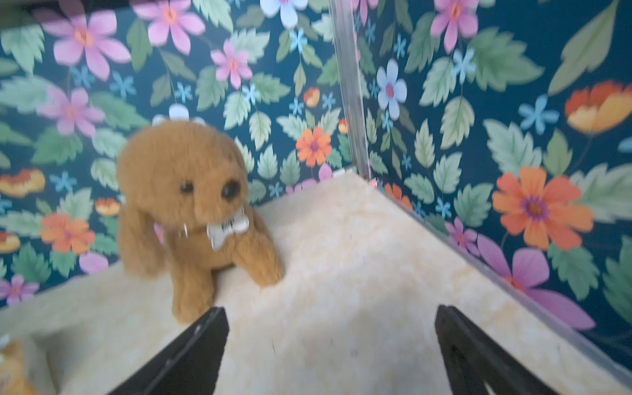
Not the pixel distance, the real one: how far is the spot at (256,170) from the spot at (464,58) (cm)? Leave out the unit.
41.2
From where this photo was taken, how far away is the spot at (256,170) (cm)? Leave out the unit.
50.1
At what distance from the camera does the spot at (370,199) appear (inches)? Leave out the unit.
18.2
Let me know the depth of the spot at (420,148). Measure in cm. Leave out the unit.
36.5
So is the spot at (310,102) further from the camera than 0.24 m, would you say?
Yes
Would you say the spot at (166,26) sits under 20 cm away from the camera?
No
